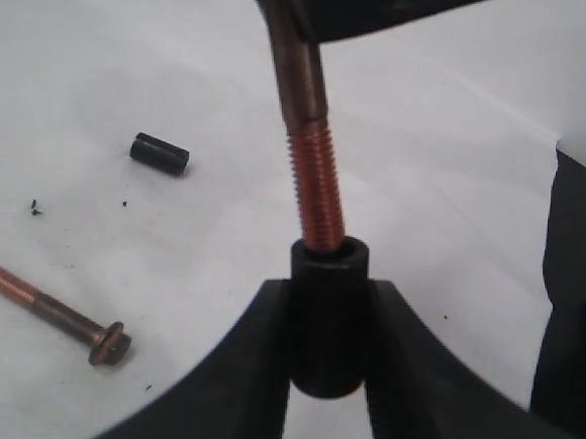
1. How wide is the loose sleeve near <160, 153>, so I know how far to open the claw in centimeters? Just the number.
1.9
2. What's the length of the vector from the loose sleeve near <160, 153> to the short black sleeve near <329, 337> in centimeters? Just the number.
25.2
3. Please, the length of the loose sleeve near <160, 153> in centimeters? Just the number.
3.6
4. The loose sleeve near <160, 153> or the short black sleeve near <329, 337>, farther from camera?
loose sleeve
